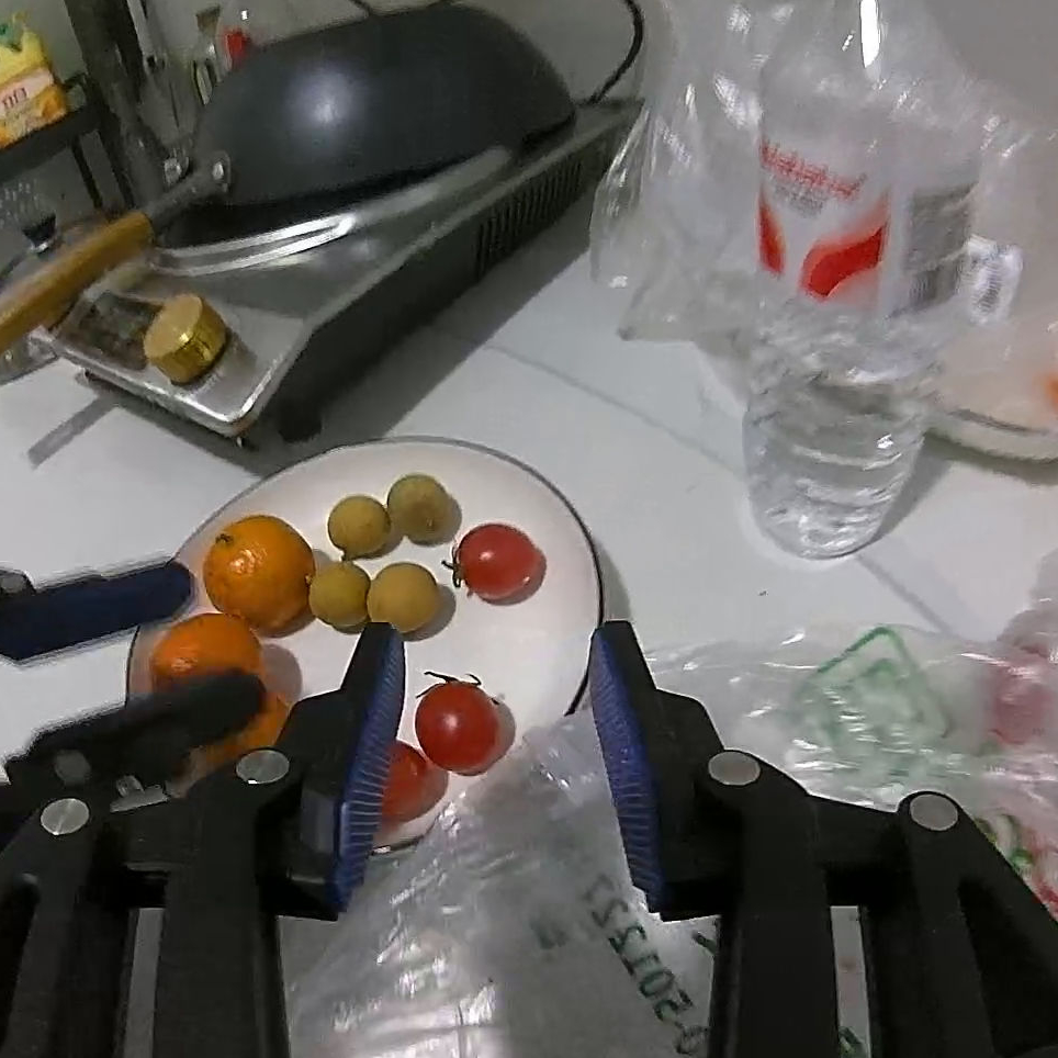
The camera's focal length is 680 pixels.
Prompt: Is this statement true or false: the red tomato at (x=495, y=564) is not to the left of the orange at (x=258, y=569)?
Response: true

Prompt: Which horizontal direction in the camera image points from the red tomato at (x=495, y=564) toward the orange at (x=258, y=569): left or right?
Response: left

